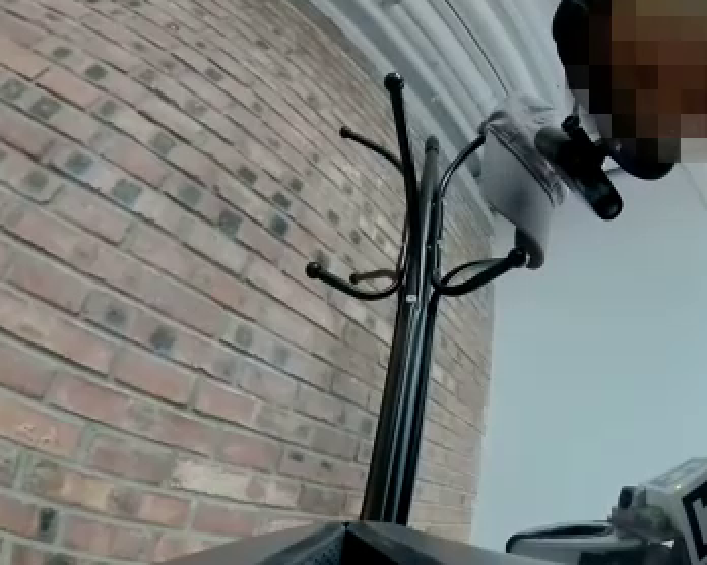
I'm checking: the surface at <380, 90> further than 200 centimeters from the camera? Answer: no
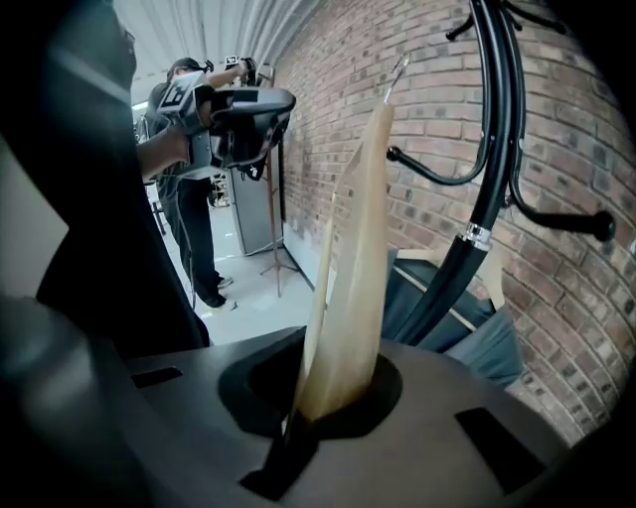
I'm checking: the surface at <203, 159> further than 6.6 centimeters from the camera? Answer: yes
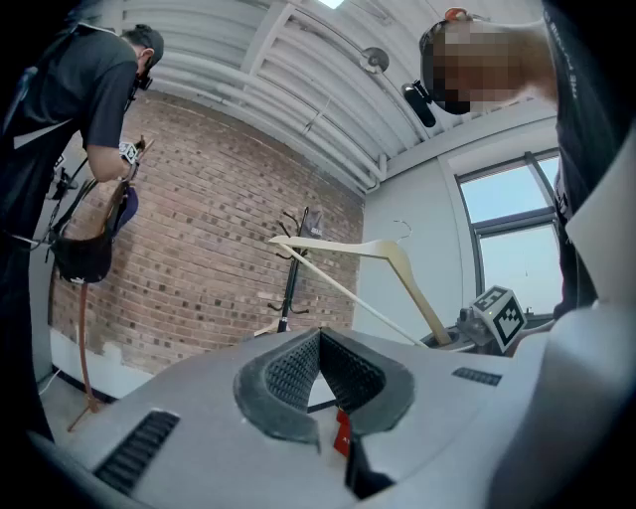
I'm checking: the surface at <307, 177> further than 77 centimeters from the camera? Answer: yes
